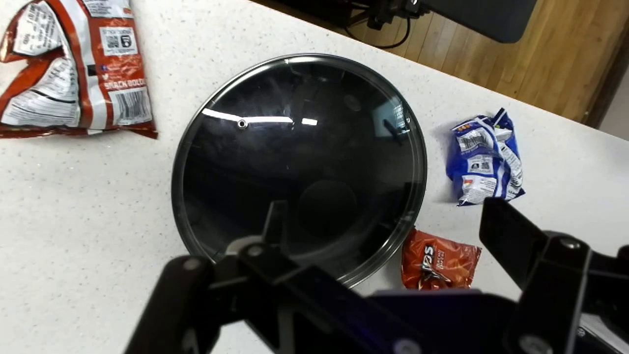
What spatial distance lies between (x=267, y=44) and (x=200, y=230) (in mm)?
210

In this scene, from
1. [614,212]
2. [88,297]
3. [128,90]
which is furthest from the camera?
[614,212]

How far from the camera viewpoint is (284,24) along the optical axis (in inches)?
15.24

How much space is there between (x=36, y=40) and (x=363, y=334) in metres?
0.35

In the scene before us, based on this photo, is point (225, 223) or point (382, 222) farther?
point (382, 222)

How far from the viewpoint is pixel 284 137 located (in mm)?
369

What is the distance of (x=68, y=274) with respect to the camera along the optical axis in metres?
0.40

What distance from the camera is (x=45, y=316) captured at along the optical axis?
1.322ft

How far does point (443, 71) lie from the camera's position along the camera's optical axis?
57.14 inches

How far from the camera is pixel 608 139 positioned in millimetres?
581

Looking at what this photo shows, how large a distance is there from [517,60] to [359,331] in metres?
1.77

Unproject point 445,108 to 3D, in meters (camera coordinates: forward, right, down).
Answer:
(0.477, 0.170, -0.086)

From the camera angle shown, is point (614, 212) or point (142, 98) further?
point (614, 212)

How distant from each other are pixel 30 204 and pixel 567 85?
2.00 m

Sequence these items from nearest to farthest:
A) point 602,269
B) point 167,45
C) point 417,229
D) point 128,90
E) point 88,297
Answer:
point 602,269
point 128,90
point 167,45
point 88,297
point 417,229

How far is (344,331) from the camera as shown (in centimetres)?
7.4

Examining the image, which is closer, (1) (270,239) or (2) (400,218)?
(1) (270,239)

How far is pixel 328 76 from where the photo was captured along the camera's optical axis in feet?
1.19

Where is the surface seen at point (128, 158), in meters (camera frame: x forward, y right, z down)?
(0.381, -0.201, -0.016)

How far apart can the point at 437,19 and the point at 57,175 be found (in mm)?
1379

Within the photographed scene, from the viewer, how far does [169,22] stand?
1.165 ft

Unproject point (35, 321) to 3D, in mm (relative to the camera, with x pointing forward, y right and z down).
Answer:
(401, -316, 166)

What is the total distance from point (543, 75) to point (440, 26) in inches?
23.48
